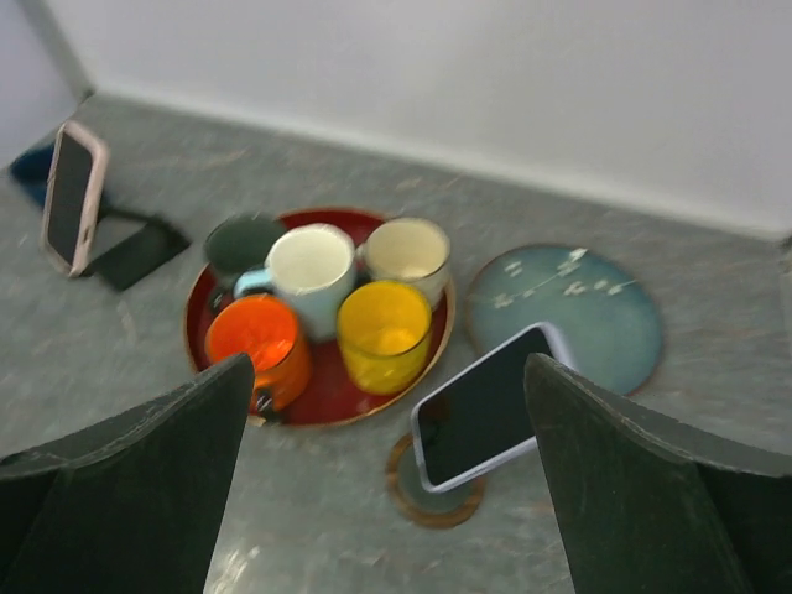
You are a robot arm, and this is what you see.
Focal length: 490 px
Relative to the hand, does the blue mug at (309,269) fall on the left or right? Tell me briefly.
Left, that's it.
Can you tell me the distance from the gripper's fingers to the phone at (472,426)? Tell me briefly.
The fingertips are 22.6 cm from the phone at (472,426).
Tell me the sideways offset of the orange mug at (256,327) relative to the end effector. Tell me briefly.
Roughly 12.7 cm left.
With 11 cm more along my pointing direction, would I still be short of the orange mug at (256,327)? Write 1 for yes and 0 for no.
1
